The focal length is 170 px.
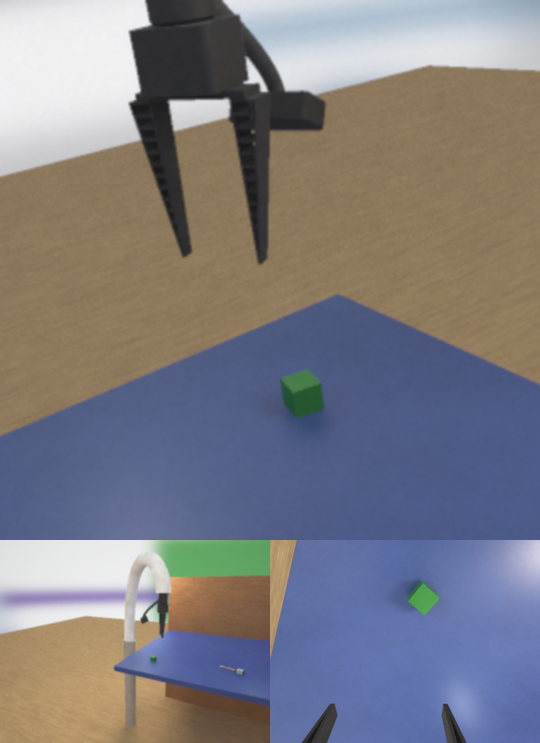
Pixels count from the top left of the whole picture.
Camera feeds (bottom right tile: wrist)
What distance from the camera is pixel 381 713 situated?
0.319 meters

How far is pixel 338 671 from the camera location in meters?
0.279

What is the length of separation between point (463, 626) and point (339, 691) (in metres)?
0.225

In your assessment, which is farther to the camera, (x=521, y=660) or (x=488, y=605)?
(x=521, y=660)

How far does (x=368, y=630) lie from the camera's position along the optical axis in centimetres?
24.6

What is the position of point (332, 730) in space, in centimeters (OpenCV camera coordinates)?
(-14.1, 17.4, 34.1)

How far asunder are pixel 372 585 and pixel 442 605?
94 mm

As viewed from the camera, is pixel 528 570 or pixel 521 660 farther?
pixel 521 660

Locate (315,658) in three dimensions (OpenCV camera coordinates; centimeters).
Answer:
(-13.7, 2.7, 26.9)

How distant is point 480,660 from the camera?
0.265m

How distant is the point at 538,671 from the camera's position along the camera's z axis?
0.272 metres

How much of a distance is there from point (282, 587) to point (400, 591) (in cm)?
96.0

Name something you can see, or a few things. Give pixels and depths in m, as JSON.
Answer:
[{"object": "cube", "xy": [422, 597], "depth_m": 0.199}]

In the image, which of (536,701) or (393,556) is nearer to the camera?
(393,556)

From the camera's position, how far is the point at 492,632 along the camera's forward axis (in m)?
0.244

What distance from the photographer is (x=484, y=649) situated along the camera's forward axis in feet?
0.840

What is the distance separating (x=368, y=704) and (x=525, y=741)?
12.55 inches

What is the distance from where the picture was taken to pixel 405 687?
29.1cm
